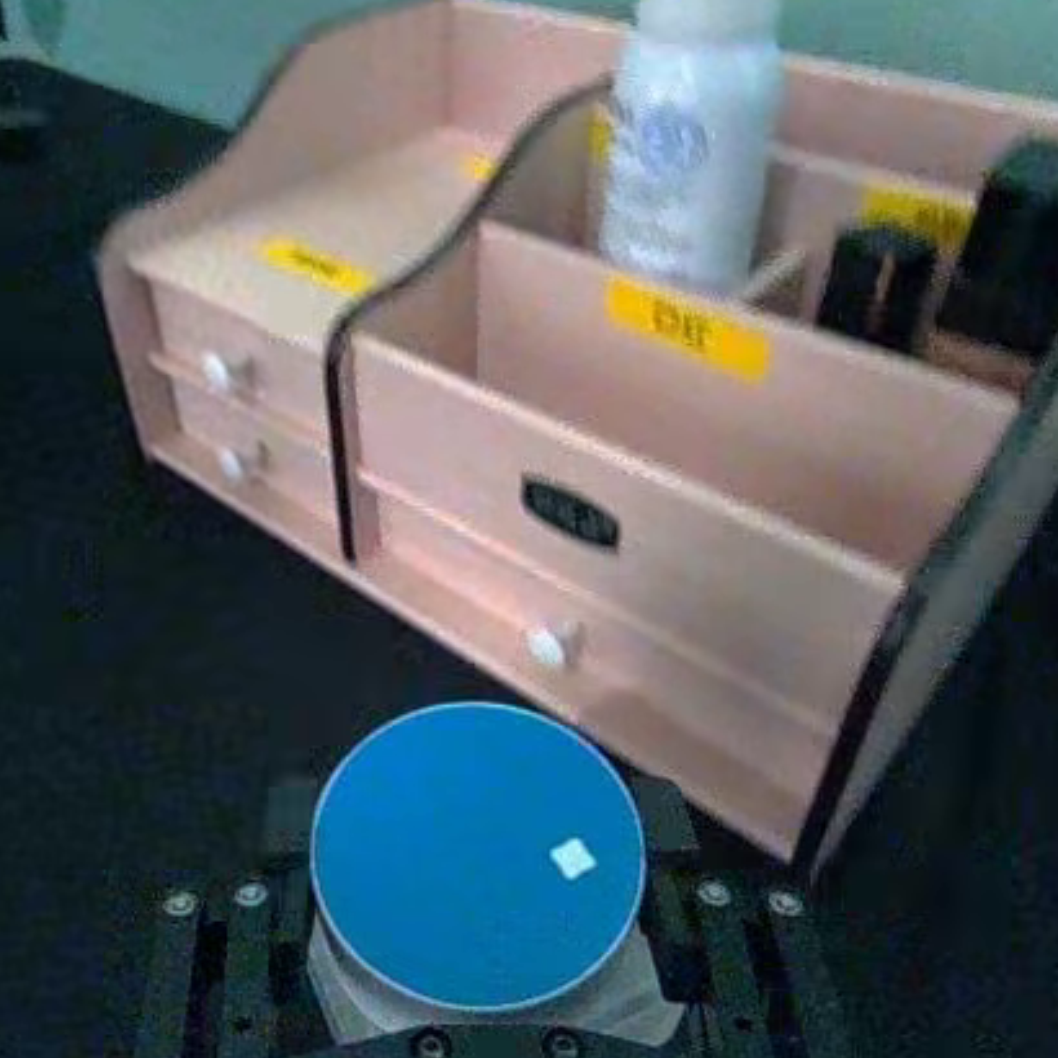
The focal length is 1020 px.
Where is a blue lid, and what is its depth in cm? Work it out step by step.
Position in the image: (476, 832)
Edges: (313, 858), (643, 858)
Apparent size = 643 - 313 = 330 px
True size ≈ 4.5 cm
Distance = focal length · true size / apparent size = 1020 · 4.5 / 330 = 13.9 cm
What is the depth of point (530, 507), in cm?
27.0
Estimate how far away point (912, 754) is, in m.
0.280
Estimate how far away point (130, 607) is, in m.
0.336
